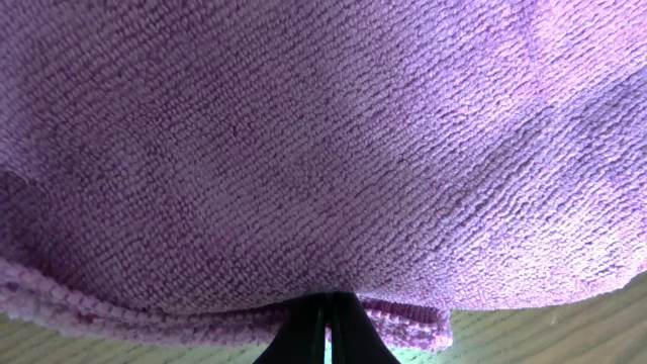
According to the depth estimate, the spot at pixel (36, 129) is 6.8 centimeters from the camera.
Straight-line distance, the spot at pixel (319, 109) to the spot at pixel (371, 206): 2.7 centimeters.
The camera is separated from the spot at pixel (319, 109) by 7.9 centimeters.
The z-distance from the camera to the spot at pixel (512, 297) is 9.3 centimeters.
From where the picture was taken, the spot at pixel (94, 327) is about 7.3 centimeters away.
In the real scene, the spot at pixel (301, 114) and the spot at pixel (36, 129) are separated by 5.6 centimeters, point to point.
